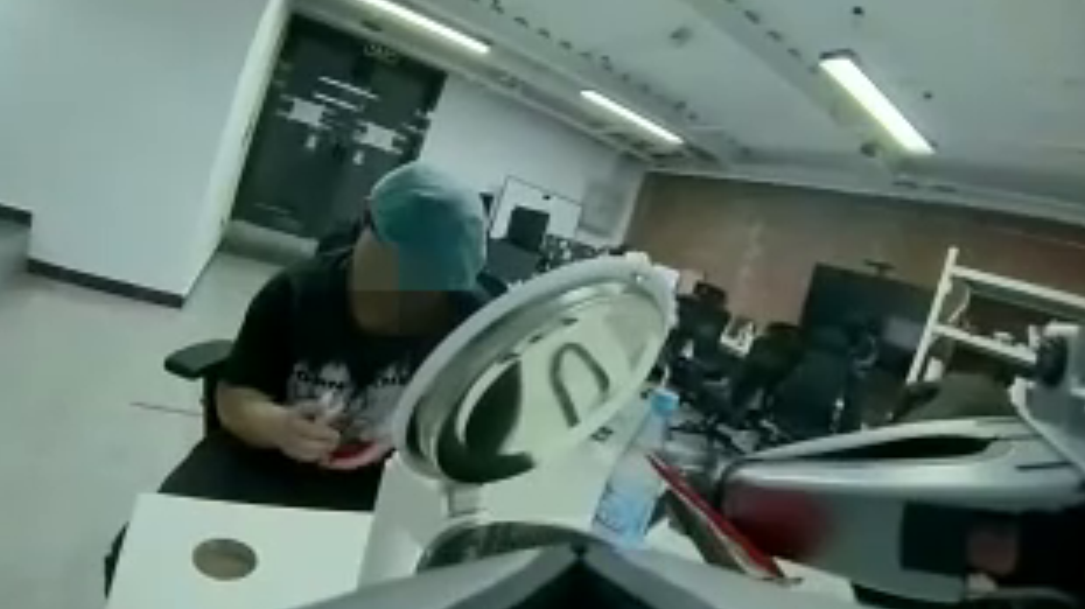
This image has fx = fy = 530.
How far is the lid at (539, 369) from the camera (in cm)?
20.8
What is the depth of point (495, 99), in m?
5.112
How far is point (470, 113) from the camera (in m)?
5.047
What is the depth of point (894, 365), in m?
3.736
